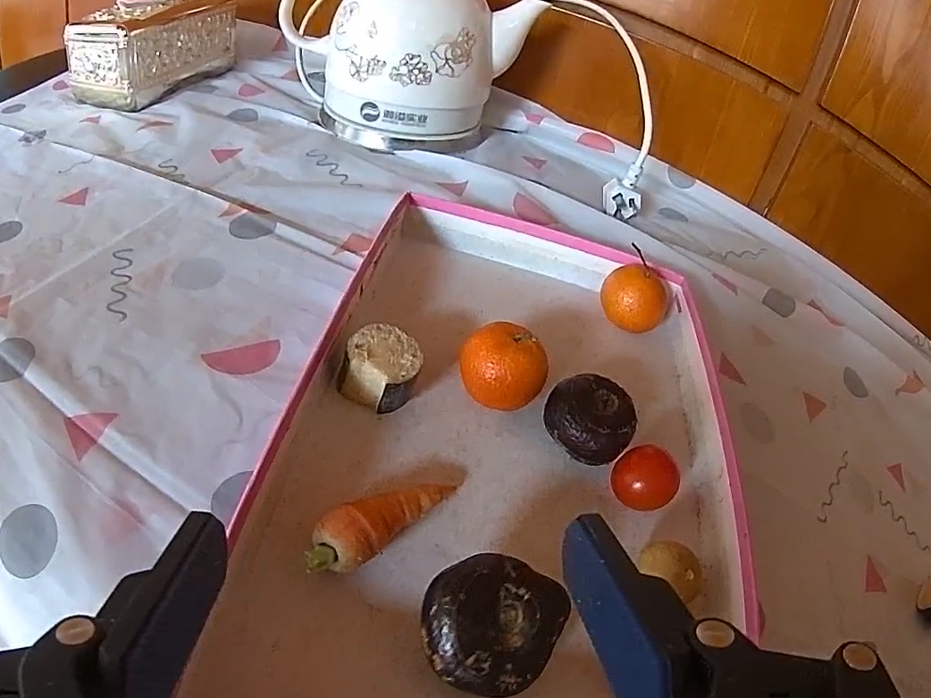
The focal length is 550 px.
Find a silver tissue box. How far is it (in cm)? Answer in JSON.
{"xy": [137, 49], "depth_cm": 42.7}
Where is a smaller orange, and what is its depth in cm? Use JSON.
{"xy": [504, 359], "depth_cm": 22.7}
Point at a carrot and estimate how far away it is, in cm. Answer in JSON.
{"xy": [350, 533], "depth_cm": 17.6}
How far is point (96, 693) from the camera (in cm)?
6.1
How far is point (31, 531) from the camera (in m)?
0.175
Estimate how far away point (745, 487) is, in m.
0.242
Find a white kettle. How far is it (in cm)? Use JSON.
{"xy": [415, 49], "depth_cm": 38.0}
